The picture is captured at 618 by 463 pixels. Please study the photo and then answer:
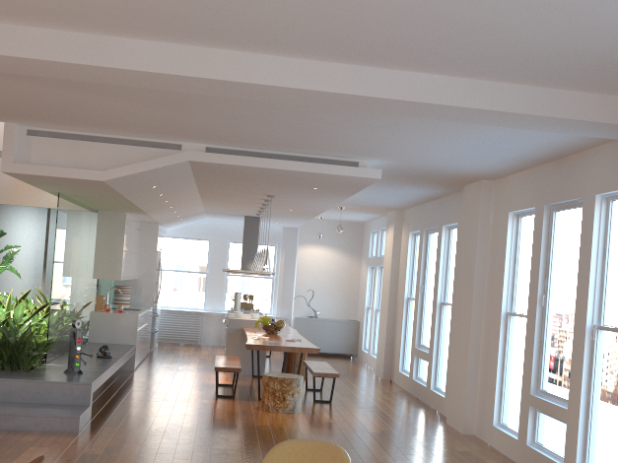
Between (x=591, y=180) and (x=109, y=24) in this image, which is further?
(x=591, y=180)

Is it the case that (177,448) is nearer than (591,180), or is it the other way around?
(591,180)

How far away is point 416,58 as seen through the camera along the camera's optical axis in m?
4.87

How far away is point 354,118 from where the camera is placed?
6.35 meters

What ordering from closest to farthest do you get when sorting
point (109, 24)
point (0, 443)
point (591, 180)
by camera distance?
1. point (109, 24)
2. point (591, 180)
3. point (0, 443)

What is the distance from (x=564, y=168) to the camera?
722cm

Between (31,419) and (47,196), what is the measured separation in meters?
6.07

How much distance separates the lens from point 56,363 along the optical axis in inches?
388

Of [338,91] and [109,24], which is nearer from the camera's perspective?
[109,24]

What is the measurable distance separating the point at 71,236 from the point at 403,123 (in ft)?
19.0

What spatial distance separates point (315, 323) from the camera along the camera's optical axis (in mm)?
17201

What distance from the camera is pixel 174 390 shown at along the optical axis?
36.0 feet

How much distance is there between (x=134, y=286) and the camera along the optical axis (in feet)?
50.2

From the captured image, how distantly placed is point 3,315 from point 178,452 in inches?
144

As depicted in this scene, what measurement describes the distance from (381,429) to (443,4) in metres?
5.98

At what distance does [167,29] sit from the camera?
15.6 feet

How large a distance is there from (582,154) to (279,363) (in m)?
9.28

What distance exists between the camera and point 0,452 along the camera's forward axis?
6.92 m

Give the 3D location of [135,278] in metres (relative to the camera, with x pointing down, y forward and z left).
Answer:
(0.80, 15.08, 2.93)

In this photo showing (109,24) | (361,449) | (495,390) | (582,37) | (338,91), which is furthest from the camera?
(495,390)

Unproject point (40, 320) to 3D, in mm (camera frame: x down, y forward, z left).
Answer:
(1077, 10722, 3204)

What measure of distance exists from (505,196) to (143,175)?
3.55 m

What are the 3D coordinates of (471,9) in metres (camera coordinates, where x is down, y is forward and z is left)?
(-1.00, 3.94, -0.73)
